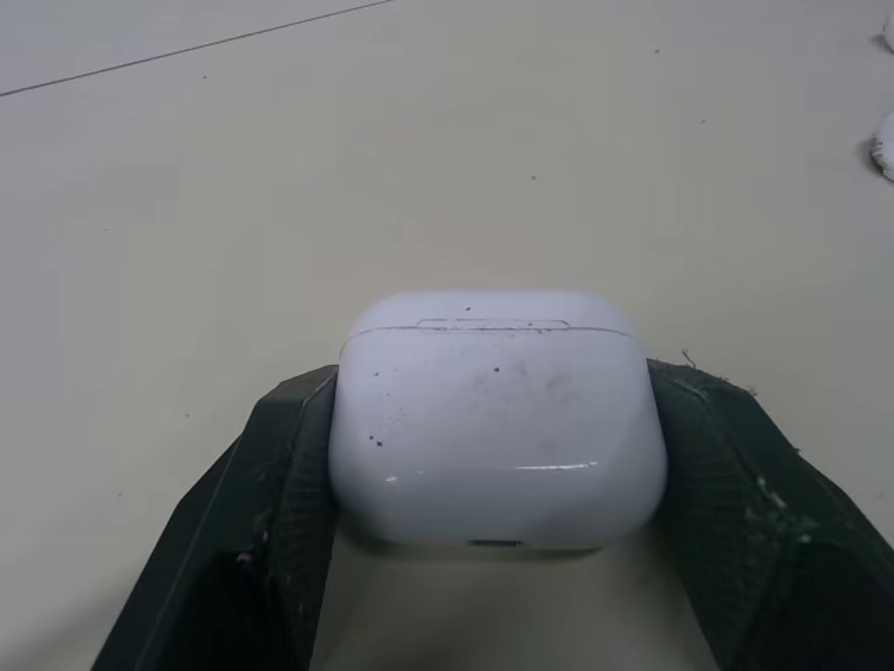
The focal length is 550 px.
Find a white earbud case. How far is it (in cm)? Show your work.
Location: (496, 414)
Endpoints: (333, 422), (658, 422)
Apparent size = 658 - 333 = 325 px
Real size ≈ 4.7 cm
Depth = focal length × real size / apparent size = 550 × 4.7 / 325 = 8.0 cm
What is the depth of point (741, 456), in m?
0.065
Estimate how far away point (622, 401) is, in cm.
7.9
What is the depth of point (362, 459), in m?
0.076
